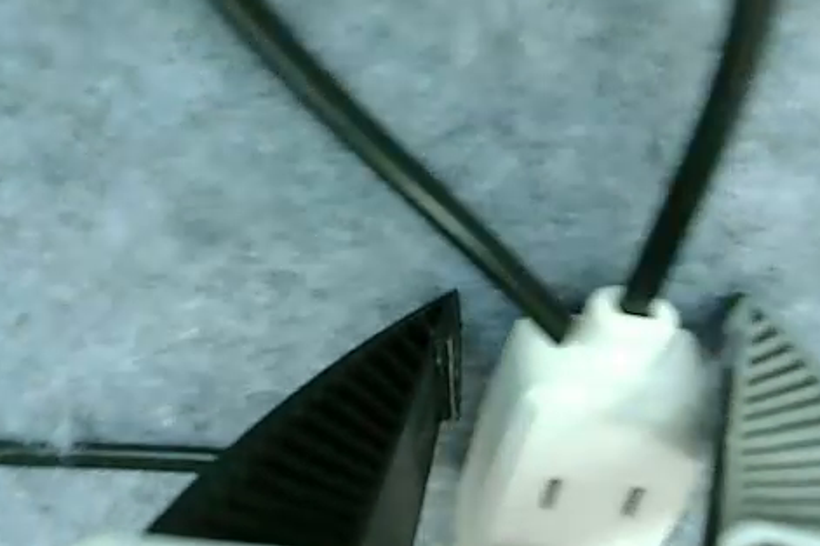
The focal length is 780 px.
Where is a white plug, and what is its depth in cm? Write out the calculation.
Location: (584, 461)
Edges: (476, 432), (691, 492)
Span in pixels = √((691 - 476)² + (492 - 432)²) = 223 px
Real span ≈ 3.5 cm
Distance = focal length · real span / span in pixels = 780 · 3.5 / 223 = 12.2 cm
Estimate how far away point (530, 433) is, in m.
0.116
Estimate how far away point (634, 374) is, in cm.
11.5
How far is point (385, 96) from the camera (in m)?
0.110
